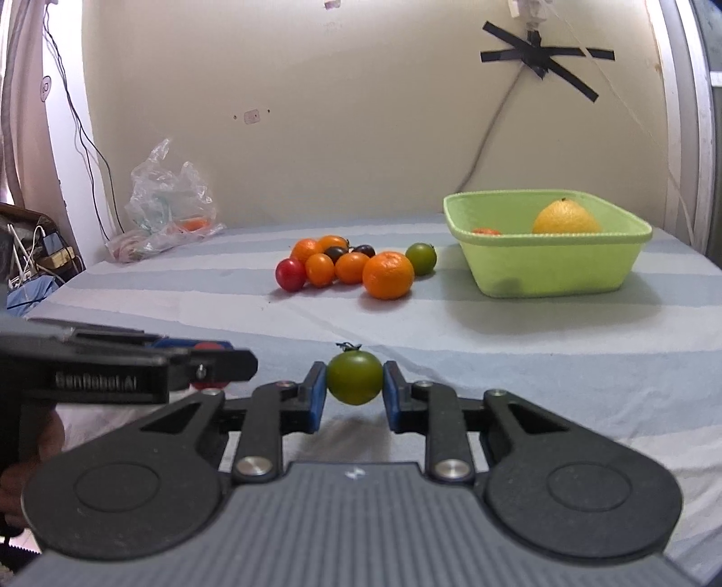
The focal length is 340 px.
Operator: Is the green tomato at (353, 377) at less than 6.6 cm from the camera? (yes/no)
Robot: No.
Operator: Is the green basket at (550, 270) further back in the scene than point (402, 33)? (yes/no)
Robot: No.
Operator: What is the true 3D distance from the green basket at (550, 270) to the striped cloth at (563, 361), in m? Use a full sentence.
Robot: Taking depth into account, the green basket at (550, 270) and the striped cloth at (563, 361) are 0.065 m apart.
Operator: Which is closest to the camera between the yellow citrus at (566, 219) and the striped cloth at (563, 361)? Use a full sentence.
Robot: Of the yellow citrus at (566, 219) and the striped cloth at (563, 361), the shallower in depth is the striped cloth.
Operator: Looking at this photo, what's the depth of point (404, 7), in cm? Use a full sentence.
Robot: From where the picture was taken, point (404, 7) is about 38.1 cm away.
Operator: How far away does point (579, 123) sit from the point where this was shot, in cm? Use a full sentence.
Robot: The estimated depth of point (579, 123) from the camera is 39.1 cm.
